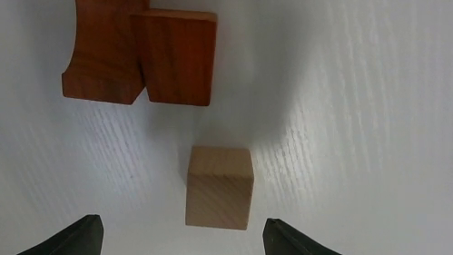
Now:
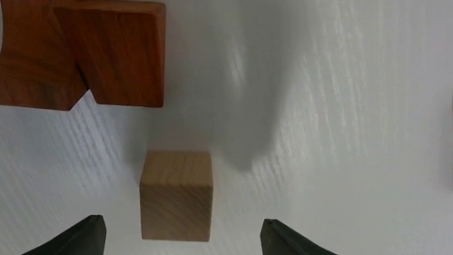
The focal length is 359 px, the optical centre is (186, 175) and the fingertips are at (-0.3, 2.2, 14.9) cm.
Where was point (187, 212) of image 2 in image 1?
[228, 201]
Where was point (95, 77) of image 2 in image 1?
[153, 77]
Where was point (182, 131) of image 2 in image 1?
[225, 129]
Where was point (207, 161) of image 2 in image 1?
[247, 156]
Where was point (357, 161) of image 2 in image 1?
[387, 161]
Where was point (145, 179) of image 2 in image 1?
[192, 170]
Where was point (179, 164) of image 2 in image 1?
[222, 158]
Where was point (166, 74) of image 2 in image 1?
[213, 76]
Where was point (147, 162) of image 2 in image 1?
[192, 156]
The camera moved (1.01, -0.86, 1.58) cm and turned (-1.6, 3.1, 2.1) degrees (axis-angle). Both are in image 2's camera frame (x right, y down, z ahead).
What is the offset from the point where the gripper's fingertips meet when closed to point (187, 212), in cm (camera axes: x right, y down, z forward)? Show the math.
Match in image 1: (228, 201)
Lens distortion: small
With the camera's turn undone = (228, 201) rotated by (1.6, -3.1, -2.1) degrees = (209, 190)
Disparity in x = 209 - 187 = 22 px
Pixels from centre = 209 - 186 = 23 px
Depth = (focal length * move right - pixels from centre * move ahead) / disparity = (359 * 1.01 - 23 * 1.58) / 22 = (362.59 - 36.34) / 22 = 326.25 / 22 = 14.8 cm
Right of the camera = (x - centre x) * depth / focal length = (187 - 186) * 14.8 / 359 = 0.0 cm
Down from the camera = (y - centre y) * depth / focal length = (212 - 175) * 14.8 / 359 = 1.5 cm
From the fingertips = (right, down, depth) - fingertips = (0.0, 1.5, 14.8) - (-0.3, 2.2, 14.9) = (0.3, -0.7, -0.1) cm
Would the fingertips close on that exact spot? yes
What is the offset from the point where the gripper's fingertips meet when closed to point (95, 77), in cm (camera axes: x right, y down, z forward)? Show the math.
Match in image 1: (153, 77)
Lens distortion: small
With the camera's turn undone = (153, 77) rotated by (1.6, -3.1, -2.1) degrees = (129, 67)
Disparity in x = 129 - 95 = 34 px
Pixels from centre = 129 - 186 = -57 px
Depth = (focal length * move right - pixels from centre * move ahead) / disparity = (359 * 1.01 - (-57) * 1.58) / 34 = (362.59 - (-90.06)) / 34 = 452.65 / 34 = 13.3 cm
Right of the camera = (x - centre x) * depth / focal length = (95 - 186) * 13.3 / 359 = -3.4 cm
Down from the camera = (y - centre y) * depth / focal length = (77 - 175) * 13.3 / 359 = -3.6 cm
From the fingertips = (right, down, depth) - fingertips = (-3.4, -3.6, 13.3) - (-0.3, 2.2, 14.9) = (-3.1, -5.8, -1.6) cm
Would the fingertips close on that exact spot? no
